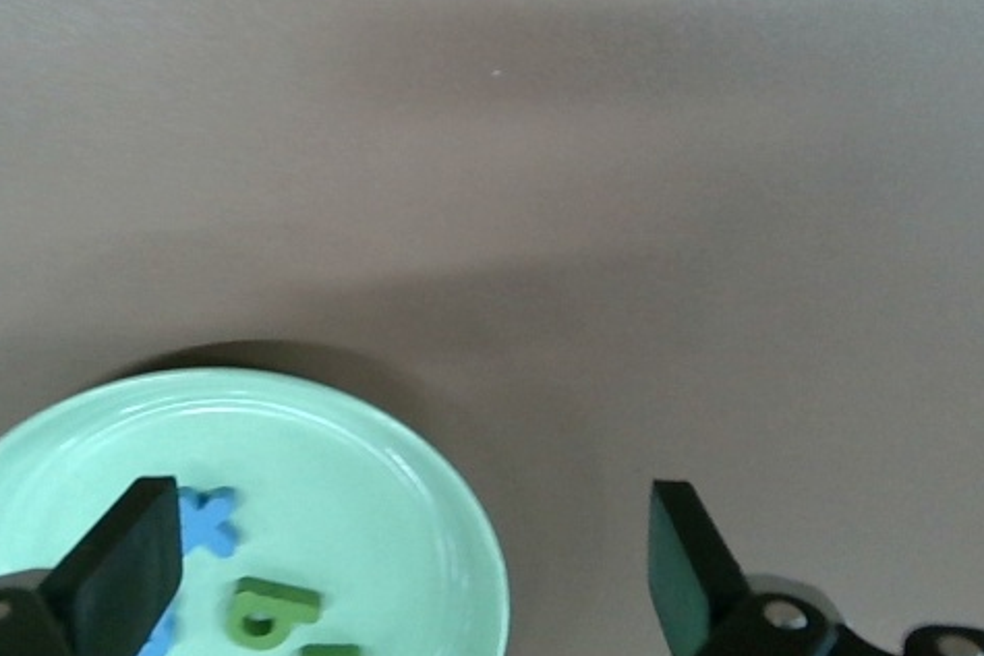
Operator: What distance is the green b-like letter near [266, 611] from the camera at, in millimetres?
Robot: about 290 millimetres
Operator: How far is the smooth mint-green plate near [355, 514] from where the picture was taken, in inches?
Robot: about 11.6 inches
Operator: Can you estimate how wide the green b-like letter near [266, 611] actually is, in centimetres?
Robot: about 2.7 centimetres
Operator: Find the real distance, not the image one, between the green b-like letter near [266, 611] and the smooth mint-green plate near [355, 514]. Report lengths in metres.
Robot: about 0.047 metres
